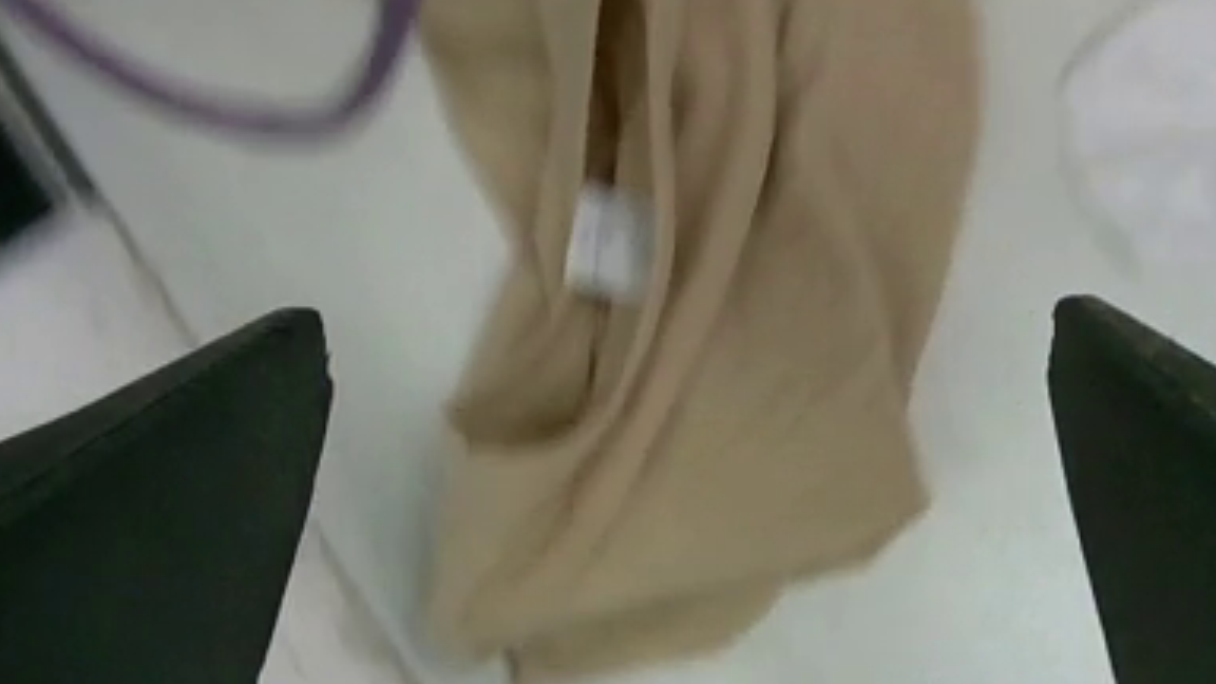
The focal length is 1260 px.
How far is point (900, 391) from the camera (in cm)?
46.3
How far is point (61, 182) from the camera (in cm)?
50.8
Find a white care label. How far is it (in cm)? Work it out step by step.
Position in the image: (609, 261)
Opposite edges: (601, 295), (624, 193)
Span in the image = √((624 - 601)² + (295 - 193)²) = 105 px
Actual span ≈ 3.7 cm
Depth = focal length × actual span / span in the image = 1260 × 3.7 / 105 = 44.4 cm
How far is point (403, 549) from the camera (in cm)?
45.3
